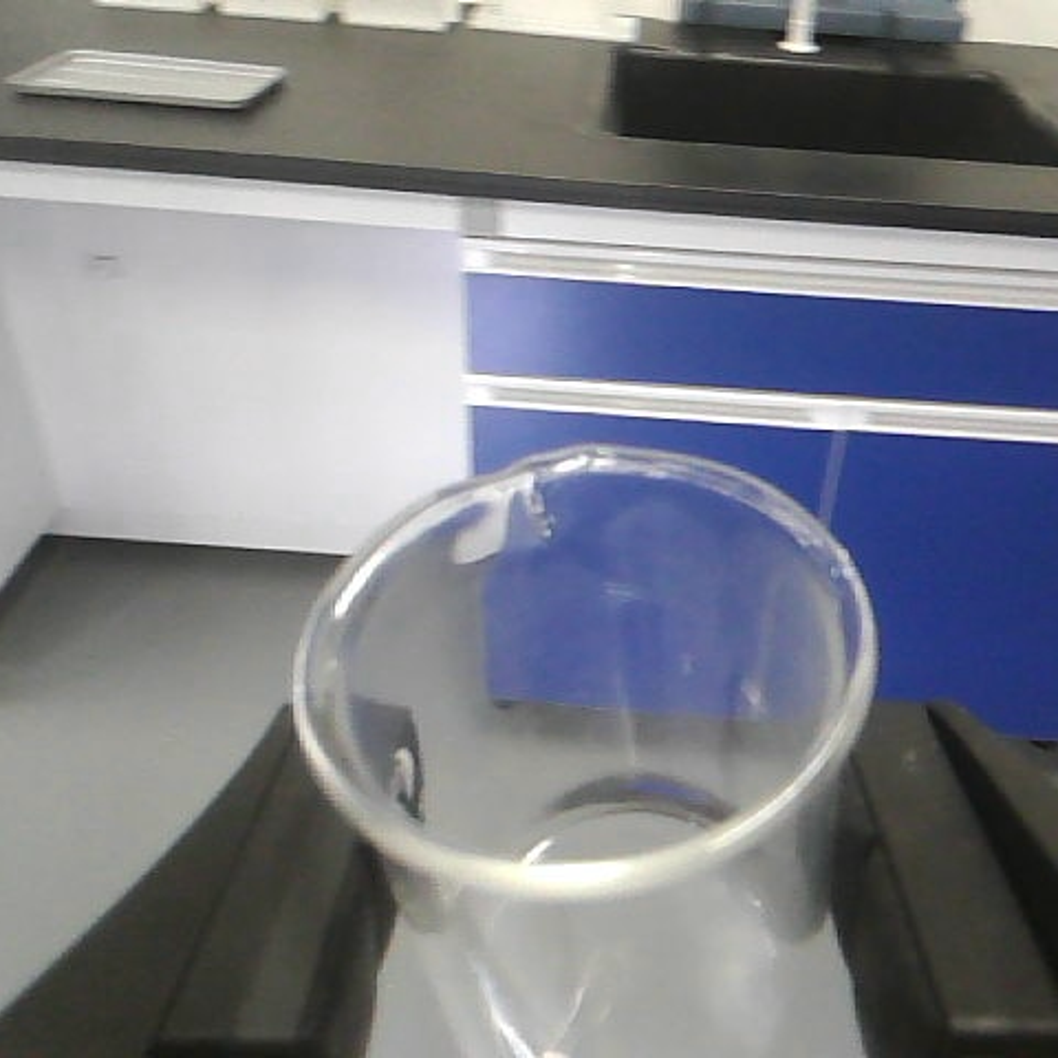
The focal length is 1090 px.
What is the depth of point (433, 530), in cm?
11.3
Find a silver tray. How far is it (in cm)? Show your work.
Position in the image: (84, 76)
Edges: (26, 69), (270, 88)
Size in pixels = √((270 - 26)² + (88 - 69)²) = 245 px
Real size ≈ 25.2 cm
Depth = focal length · real size / size in pixels = 1090 · 25.2 / 245 = 112.1 cm
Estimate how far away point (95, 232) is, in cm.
141.5
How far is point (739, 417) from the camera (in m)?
1.141
